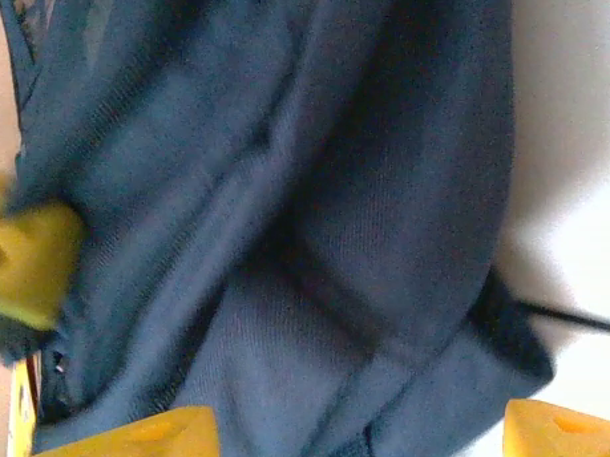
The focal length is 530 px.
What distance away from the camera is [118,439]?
0.079 meters

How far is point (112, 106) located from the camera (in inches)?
6.26

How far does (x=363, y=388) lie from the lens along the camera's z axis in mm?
147

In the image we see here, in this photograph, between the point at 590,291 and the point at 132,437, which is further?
the point at 590,291

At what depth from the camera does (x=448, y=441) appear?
0.150 meters

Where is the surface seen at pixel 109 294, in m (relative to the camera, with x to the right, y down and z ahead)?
(-0.063, 0.021, 0.174)

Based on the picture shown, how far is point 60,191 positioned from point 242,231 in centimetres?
6.9

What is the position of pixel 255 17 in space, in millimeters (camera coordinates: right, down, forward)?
(-13, -56, 142)

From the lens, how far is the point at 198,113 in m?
0.153

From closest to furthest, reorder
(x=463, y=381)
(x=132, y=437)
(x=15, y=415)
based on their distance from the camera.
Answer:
1. (x=132, y=437)
2. (x=463, y=381)
3. (x=15, y=415)

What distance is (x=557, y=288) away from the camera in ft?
0.434

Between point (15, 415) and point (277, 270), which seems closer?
point (277, 270)

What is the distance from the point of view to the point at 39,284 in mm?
165

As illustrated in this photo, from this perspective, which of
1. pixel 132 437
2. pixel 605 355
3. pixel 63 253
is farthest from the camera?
pixel 63 253

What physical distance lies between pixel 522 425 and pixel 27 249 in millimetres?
143

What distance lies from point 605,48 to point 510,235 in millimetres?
53

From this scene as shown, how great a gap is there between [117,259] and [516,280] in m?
0.122

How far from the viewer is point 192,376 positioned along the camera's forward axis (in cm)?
16.1

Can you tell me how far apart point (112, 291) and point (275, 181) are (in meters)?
0.076

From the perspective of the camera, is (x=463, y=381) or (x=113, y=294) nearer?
(x=463, y=381)

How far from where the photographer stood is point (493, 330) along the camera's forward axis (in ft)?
0.464

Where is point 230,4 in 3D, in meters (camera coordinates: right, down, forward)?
(-0.020, -0.061, 0.146)

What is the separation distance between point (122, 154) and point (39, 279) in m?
0.046
